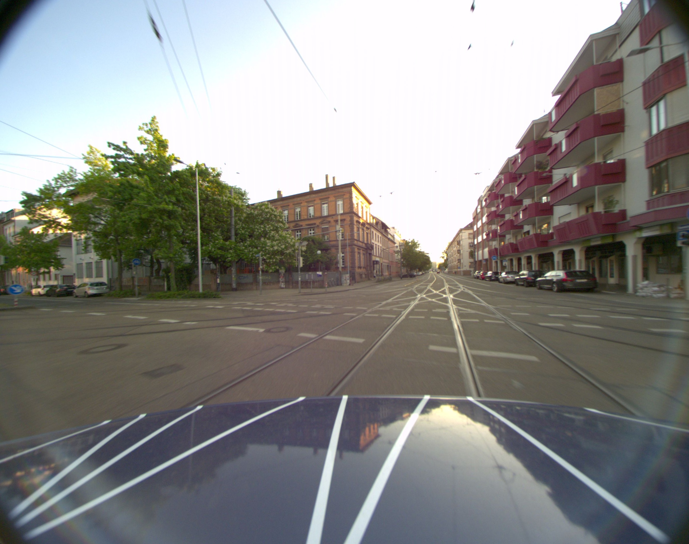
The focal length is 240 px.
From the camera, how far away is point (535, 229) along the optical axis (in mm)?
25092

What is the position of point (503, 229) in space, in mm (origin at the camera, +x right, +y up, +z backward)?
(19694, 5647, -30164)

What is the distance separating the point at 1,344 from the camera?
22.2ft

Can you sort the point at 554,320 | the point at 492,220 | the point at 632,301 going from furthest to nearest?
the point at 492,220 > the point at 632,301 > the point at 554,320

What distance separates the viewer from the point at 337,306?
12256mm

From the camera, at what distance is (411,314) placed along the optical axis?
379 inches

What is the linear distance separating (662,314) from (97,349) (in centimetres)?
1683

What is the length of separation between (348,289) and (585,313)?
711 inches

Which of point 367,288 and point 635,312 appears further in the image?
point 367,288

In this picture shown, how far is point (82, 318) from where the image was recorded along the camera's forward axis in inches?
430

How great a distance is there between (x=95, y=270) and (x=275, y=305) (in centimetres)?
3924

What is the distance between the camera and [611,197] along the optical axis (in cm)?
1346

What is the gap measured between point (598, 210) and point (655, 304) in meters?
6.05

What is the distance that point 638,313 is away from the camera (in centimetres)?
831

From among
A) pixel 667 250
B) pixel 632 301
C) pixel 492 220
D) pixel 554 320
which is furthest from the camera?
pixel 492 220

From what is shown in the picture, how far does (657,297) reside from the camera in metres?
11.2

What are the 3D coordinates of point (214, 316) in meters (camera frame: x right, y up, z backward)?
(-5.57, -1.76, -10.24)

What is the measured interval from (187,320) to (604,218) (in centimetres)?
2160

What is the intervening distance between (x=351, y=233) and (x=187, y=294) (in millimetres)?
24451

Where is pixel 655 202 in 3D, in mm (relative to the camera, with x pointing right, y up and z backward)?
(13671, 3200, -10698)

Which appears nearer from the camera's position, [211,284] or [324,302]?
[324,302]

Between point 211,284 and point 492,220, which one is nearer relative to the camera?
point 211,284

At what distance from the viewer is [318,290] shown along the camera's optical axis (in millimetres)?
24504
